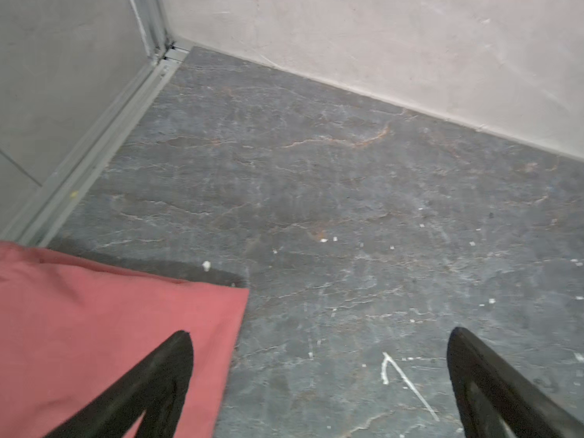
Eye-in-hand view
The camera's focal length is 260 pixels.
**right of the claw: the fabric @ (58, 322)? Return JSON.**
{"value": false}

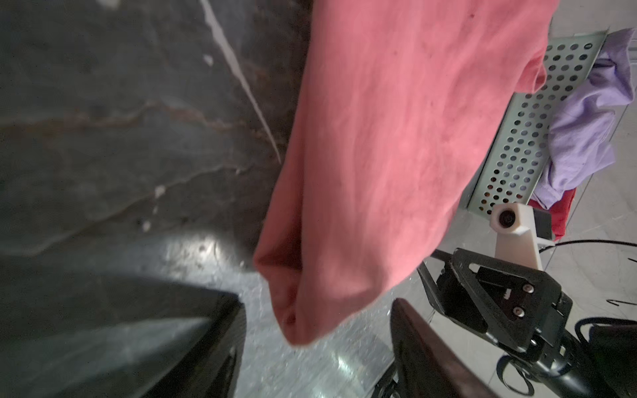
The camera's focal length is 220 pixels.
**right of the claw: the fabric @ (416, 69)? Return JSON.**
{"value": true}

